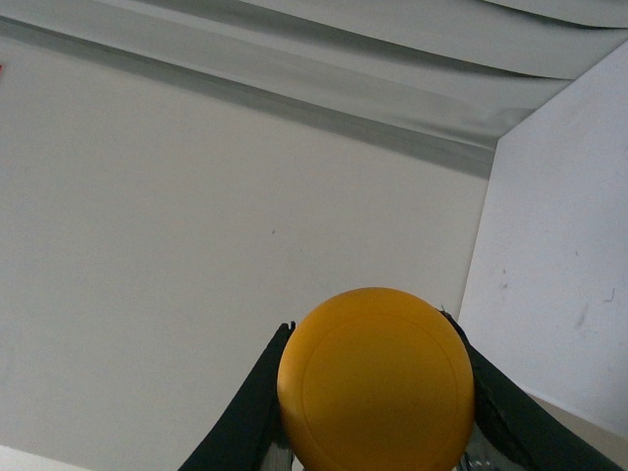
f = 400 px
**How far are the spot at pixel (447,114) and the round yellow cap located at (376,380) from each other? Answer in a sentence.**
distance from the spot at pixel (447,114) to the round yellow cap located at (376,380) is roughly 31.8 inches

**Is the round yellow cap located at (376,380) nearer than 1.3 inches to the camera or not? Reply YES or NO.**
NO.

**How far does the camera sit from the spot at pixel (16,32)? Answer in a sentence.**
The distance from the camera to the spot at pixel (16,32) comes out to 32.1 inches.

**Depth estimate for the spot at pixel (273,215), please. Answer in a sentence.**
As far as I can tell, the spot at pixel (273,215) is 32.4 inches from the camera.

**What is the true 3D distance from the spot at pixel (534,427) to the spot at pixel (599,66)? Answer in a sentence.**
The straight-line distance between the spot at pixel (534,427) and the spot at pixel (599,66) is 27.0 inches.

